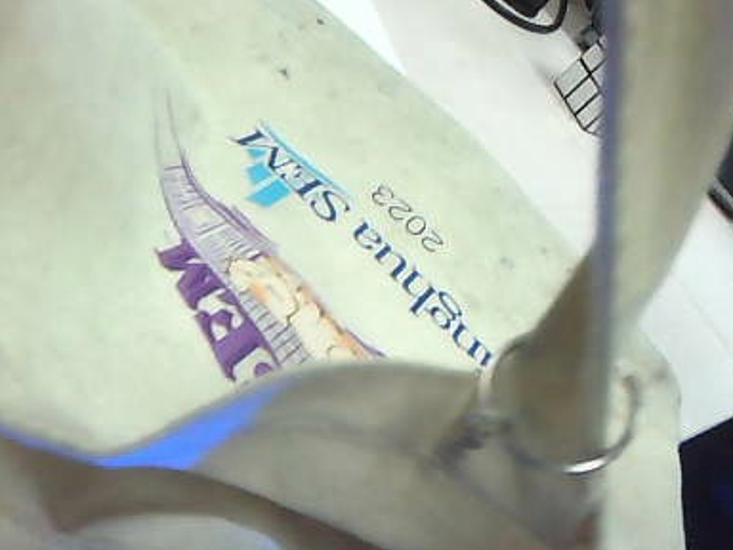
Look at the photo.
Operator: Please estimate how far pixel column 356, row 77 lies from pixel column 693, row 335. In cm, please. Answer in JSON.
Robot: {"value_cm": 30.5}
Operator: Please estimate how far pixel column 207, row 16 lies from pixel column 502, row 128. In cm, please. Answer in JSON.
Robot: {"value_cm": 26.1}
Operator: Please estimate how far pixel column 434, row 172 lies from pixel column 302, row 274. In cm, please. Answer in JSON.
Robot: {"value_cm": 15.3}
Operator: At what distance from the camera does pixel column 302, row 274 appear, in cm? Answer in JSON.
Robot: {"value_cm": 35.0}
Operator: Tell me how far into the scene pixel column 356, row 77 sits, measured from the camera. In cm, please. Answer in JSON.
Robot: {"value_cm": 48.8}
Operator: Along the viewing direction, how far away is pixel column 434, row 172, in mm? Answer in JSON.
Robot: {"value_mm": 478}
